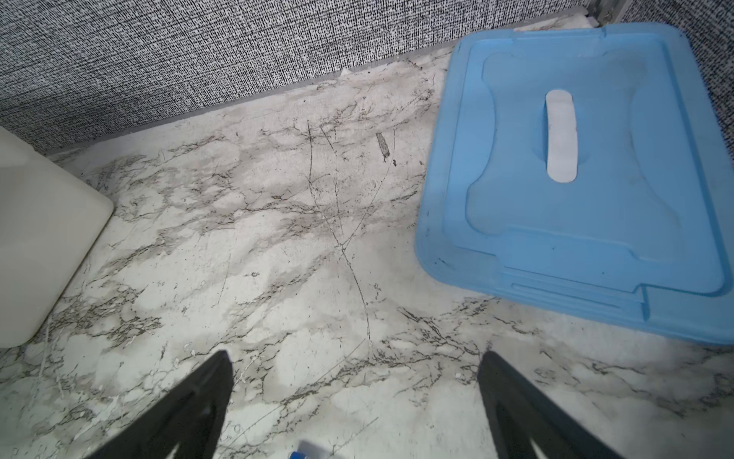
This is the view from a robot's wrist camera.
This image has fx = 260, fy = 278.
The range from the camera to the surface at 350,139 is 34 centimeters.
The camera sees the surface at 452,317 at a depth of 22 centimeters.
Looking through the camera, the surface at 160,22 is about 37 centimeters away.
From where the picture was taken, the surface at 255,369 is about 24 centimeters away.
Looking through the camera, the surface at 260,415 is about 22 centimeters away.
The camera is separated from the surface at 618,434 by 17 centimeters.
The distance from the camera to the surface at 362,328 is 23 centimeters.
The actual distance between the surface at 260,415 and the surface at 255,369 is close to 3 centimeters.
